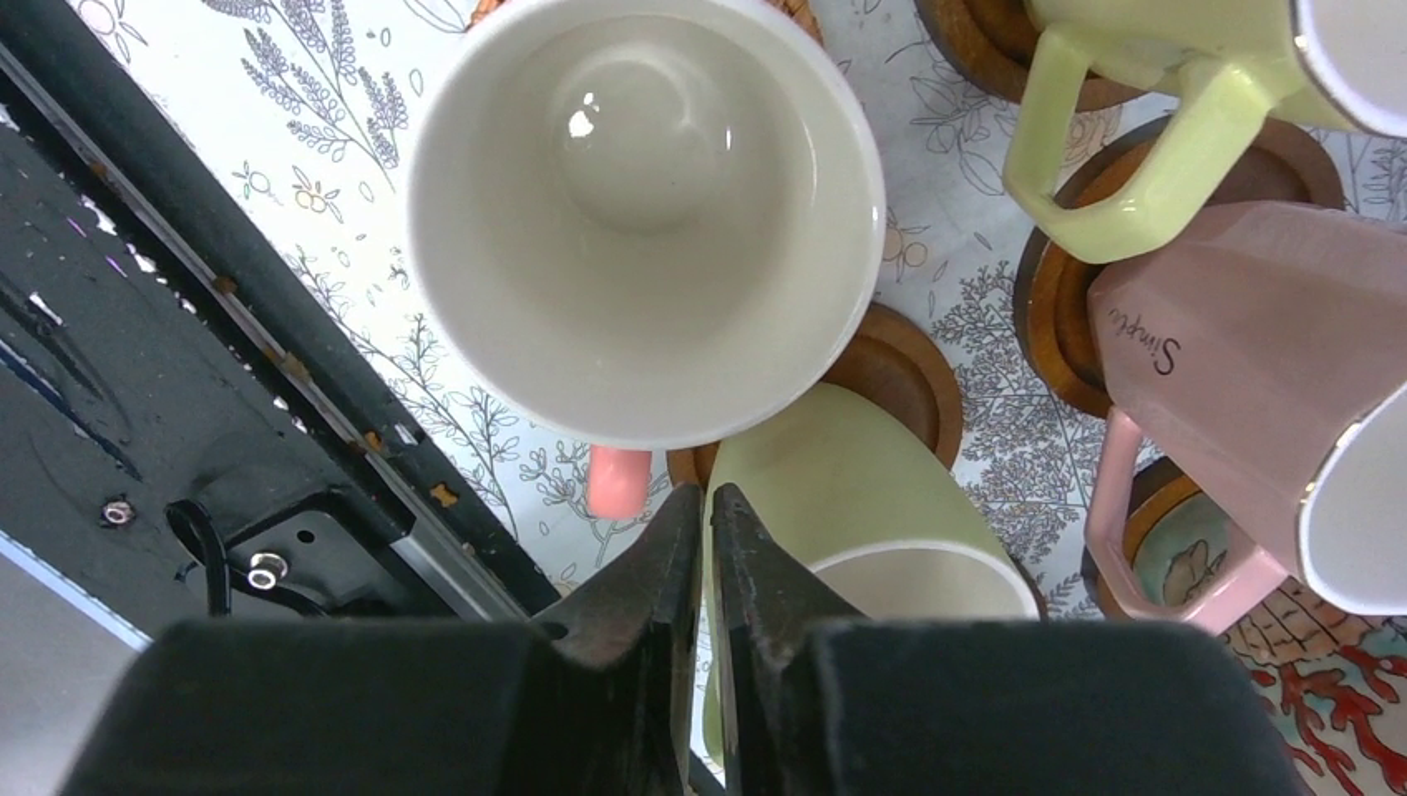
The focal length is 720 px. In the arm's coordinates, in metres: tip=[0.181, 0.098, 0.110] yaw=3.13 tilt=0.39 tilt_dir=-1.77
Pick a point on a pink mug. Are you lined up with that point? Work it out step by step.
Pink mug: at (1248, 319)
Going straight down, the gripper lands at: (684, 311)
Gap right in the image: about 0.135 m
Gap up in the image: about 0.023 m
Image right, in the arm's axes = (cos(yaw), sin(yaw)) = (cos(3.13), sin(3.13)) = (-1.000, 0.012)
Image up, in the arm's axes = (-sin(yaw), cos(yaw)) = (-0.012, -1.000)
Move = gap right * image right + gap up * image up = 0.135 * (-1.000, 0.012) + 0.023 * (-0.012, -1.000) = (-0.135, -0.021) m
New position = tip + move = (0.181, 0.098) + (-0.135, -0.021) = (0.046, 0.077) m
Length of the move = sqrt((-0.135)^2 + (-0.021)^2) = 0.137 m
Lined up (within 0.02 m)? 0.137 >= 0.02, so no
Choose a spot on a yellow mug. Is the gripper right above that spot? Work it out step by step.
Yellow mug: at (1286, 58)
Going straight down, the gripper lands at: (684, 311)
Gap right in the image: about 0.088 m
Gap up in the image: about 0.081 m
Image right, in the arm's axes = (cos(yaw), sin(yaw)) = (cos(3.13), sin(3.13)) = (-1.000, 0.012)
Image up, in the arm's axes = (-sin(yaw), cos(yaw)) = (-0.012, -1.000)
Move = gap right * image right + gap up * image up = 0.088 * (-1.000, 0.012) + 0.081 * (-0.012, -1.000) = (-0.089, -0.080) m
New position = tip + move = (0.181, 0.098) + (-0.089, -0.080) = (0.092, 0.018) m
Length of the move = sqrt((-0.089)^2 + (-0.080)^2) = 0.120 m
Lined up (within 0.02 m)? 0.120 >= 0.02, so no
